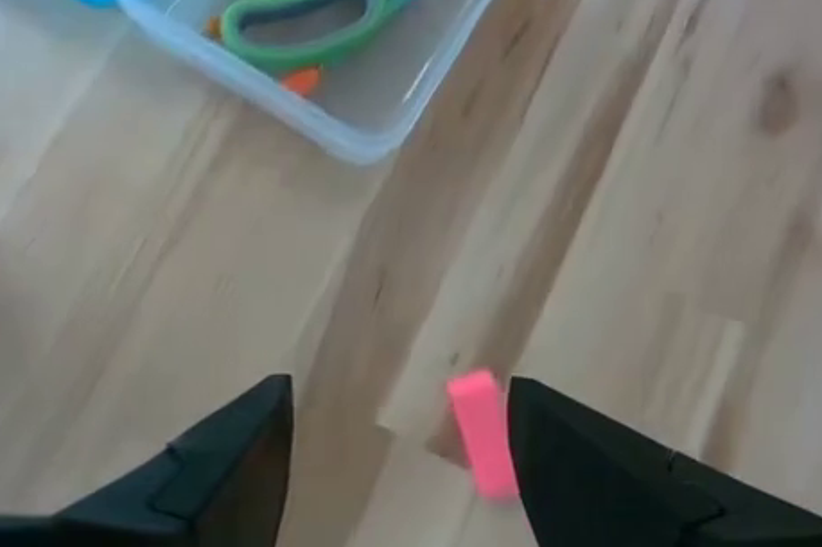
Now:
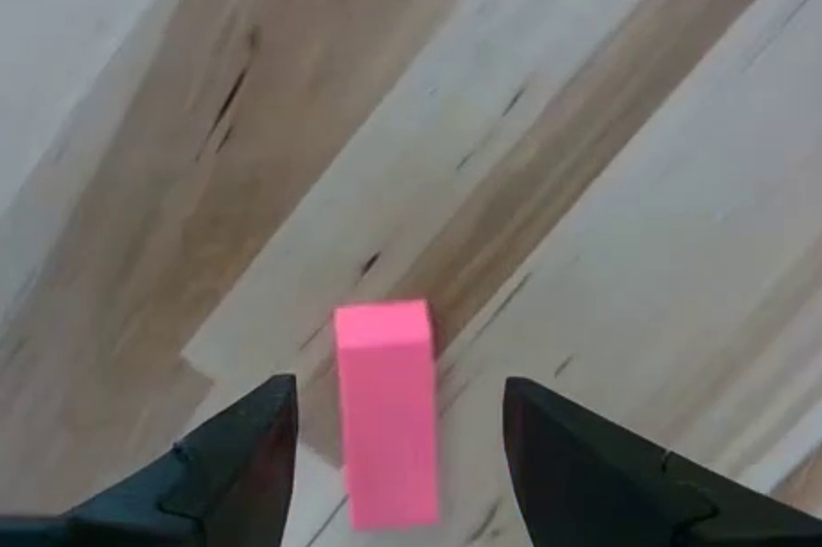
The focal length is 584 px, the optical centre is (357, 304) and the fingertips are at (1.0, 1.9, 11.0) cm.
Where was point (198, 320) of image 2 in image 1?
[382, 398]
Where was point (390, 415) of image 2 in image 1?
[487, 428]
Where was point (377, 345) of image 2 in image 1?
[471, 393]
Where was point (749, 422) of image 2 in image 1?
[668, 417]
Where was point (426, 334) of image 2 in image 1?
[493, 383]
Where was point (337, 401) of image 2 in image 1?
[459, 428]
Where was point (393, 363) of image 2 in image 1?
[480, 401]
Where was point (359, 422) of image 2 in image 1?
[473, 435]
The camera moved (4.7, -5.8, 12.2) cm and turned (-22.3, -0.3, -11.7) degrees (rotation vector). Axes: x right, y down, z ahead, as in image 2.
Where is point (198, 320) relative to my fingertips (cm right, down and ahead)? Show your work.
Match in image 1: (382, 398)
Lens distortion: small
With the camera's turn undone = (382, 398) rotated by (22.3, 0.3, 11.7) degrees = (389, 173)
Parallax in x = 389 - 198 = 191 px
Pixels from centre = 389 - 357 = 32 px
Depth = (focal length · move right - pixels from centre · move ahead) / parallax = (584 · 4.7 - 32 · 12.2) / 191 = (2744.8 - 390.4) / 191 = 2354.4 / 191 = 12.3 cm
Right of the camera = (x - centre x) · depth / focal length = (198 - 357) · 12.3 / 584 = -3.3 cm
Down from the camera = (y - centre y) · depth / focal length = (320 - 304) · 12.3 / 584 = 0.3 cm
From the fingertips = (right, down, depth) - fingertips = (-3.3, 0.3, 12.3) - (1.0, 1.9, 11.0) = (-4.3, -1.6, 1.3) cm
If I closed now, would that point be between the fingertips? no
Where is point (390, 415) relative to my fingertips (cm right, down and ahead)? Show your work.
Match in image 1: (487, 428)
Lens distortion: small
With the camera's turn undone = (487, 428) rotated by (22.3, 0.3, 11.7) degrees = (484, 223)
Parallax in y = 223 - 415 = -192 px
Pixels from centre = 223 - 304 = -81 px
Depth = (focal length · move down - pixels from centre · move ahead) / parallax = (584 · (-5.8) - (-81) · 12.2) / (-192) = (-3387.2 - (-988.2)) / (-192) = -2399 / (-192) = 12.5 cm
Right of the camera = (x - centre x) · depth / focal length = (390 - 357) · 12.5 / 584 = 0.7 cm
Down from the camera = (y - centre y) · depth / focal length = (415 - 304) · 12.5 / 584 = 2.4 cm
From the fingertips = (right, down, depth) - fingertips = (0.7, 2.4, 12.5) - (1.0, 1.9, 11.0) = (-0.3, 0.5, 1.5) cm
If I closed now, would that point be between the fingertips? maybe
